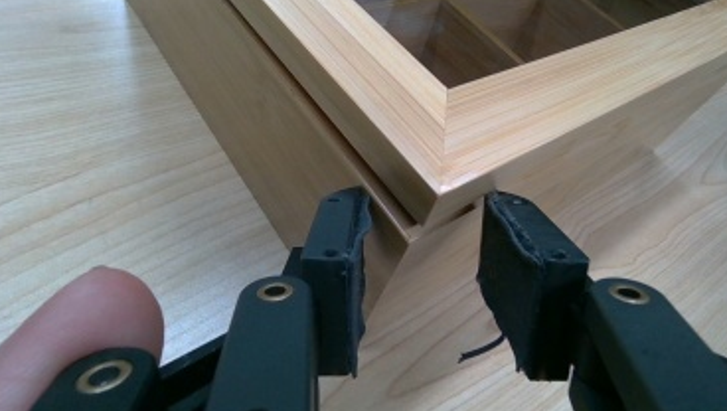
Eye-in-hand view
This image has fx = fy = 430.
### the camera and the box at 556,89 less than 9.6 inches apart? Answer yes or no. It may not be in the frame, in which case answer 'NOT_FOUND'.
Yes.

